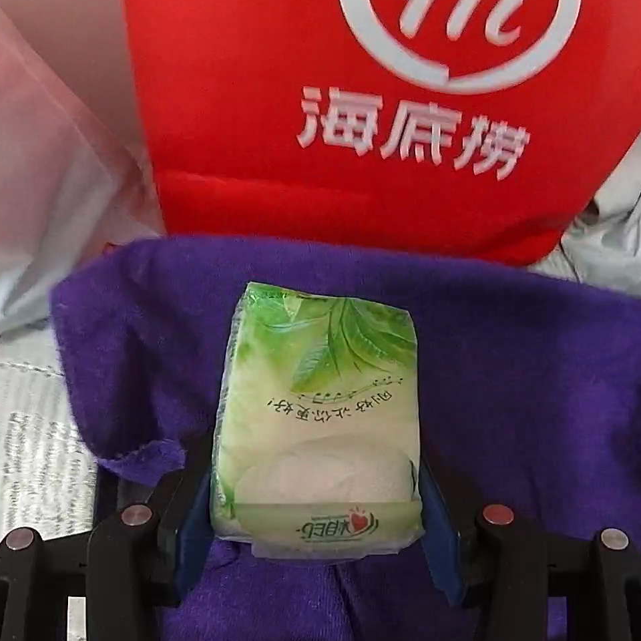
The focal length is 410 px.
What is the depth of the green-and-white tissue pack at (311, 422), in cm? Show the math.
Physical size ≈ 5.2 cm
Edge pixels: (216, 418), (419, 427)
Size in pixels = √((419 - 216)² + (427 - 418)²) = 203 px
Depth = focal length × physical size / size in pixels = 410 × 5.2 / 203 = 10.5 cm
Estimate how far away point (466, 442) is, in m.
0.18
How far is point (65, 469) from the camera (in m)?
0.15
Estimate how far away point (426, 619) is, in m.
0.14
